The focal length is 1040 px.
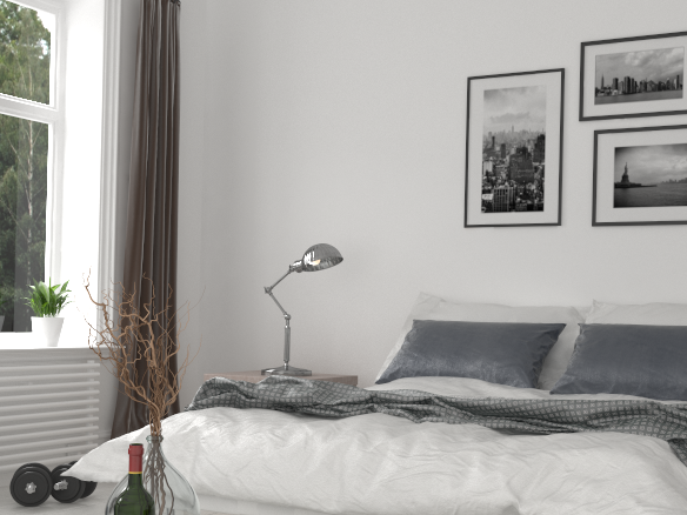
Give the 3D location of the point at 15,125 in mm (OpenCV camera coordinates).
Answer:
(-1761, -709, 5791)

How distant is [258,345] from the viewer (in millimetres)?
6266

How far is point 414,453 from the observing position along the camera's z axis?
313 cm

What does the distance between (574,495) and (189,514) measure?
3.59ft

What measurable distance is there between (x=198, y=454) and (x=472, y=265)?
2.44m

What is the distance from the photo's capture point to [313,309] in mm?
6076

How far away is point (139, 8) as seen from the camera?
20.0 feet

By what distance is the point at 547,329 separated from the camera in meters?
4.88

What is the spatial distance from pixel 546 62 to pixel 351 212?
138 cm

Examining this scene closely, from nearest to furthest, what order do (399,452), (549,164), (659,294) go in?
1. (399,452)
2. (659,294)
3. (549,164)

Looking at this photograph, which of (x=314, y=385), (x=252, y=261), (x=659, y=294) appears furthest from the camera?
(x=252, y=261)

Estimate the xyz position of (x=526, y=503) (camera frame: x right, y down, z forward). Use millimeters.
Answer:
(508, 685, 2846)

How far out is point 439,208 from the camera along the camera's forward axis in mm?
5689

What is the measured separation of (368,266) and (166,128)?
1.41 metres

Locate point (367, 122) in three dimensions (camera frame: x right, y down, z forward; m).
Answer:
(0.14, -0.76, 5.96)

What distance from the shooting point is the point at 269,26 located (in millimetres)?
6354

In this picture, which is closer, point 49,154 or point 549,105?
point 549,105

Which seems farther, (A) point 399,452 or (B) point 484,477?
(A) point 399,452

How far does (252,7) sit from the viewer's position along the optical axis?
6.43 metres

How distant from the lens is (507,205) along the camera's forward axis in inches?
215

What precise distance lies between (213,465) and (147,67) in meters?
3.15

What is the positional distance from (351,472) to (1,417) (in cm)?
253

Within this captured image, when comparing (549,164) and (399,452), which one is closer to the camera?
(399,452)
